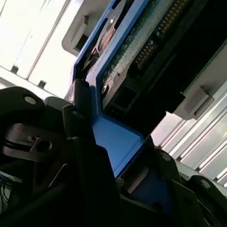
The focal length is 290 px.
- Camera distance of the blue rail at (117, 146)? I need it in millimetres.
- 134 mm
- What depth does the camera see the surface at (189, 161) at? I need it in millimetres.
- 458 mm
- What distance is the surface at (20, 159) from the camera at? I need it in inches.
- 4.4 in
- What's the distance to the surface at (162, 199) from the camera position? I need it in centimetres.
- 10.2 cm
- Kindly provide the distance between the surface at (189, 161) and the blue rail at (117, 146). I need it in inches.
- 13.8 in
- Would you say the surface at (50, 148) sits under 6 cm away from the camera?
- no
